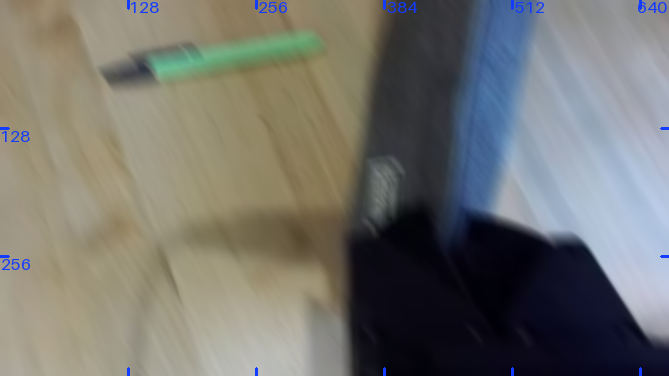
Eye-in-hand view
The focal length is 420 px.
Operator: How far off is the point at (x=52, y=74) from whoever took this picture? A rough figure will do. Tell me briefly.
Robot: 0.29 m from the camera.
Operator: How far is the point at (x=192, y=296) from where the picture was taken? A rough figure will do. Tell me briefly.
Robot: Somewhere near 0.27 m.
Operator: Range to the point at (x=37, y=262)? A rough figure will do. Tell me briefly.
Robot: Around 0.27 m.
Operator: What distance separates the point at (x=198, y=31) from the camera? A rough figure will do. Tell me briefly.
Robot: 0.30 m, roughly.
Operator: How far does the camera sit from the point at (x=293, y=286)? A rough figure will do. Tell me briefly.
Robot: Estimated at 0.27 m.
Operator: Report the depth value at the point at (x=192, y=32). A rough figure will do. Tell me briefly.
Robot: It's roughly 0.30 m from the lens.
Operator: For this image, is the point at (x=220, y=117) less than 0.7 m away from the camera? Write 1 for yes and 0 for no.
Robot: 1
